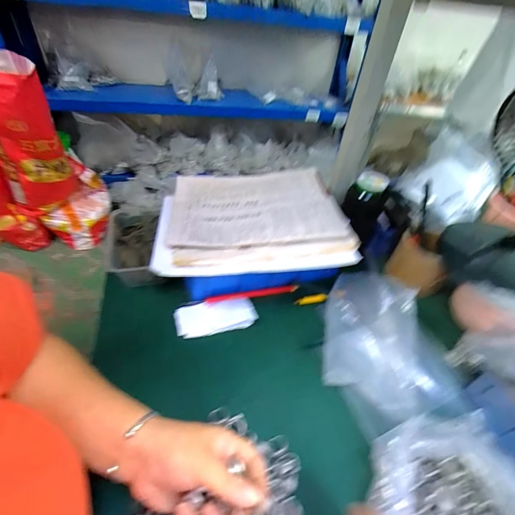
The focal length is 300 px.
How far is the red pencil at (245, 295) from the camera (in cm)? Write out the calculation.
Opposite edges: (204, 301), (297, 287)
Physical span across the view ~ 15.9 cm
Span in the image = sqrt((297 - 204)**2 + (301 - 287)**2) = 94 px
Distance = focal length * physical span / span in the image = 300 * 15.9 / 94 = 50.7 cm
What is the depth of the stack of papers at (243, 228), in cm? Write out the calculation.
Opposite edges: (151, 255), (359, 241)
Physical span across the view ~ 34.2 cm
Span in the image = sqrt((359 - 151)**2 + (255 - 241)**2) = 208 px
Distance = focal length * physical span / span in the image = 300 * 34.2 / 208 = 49.3 cm
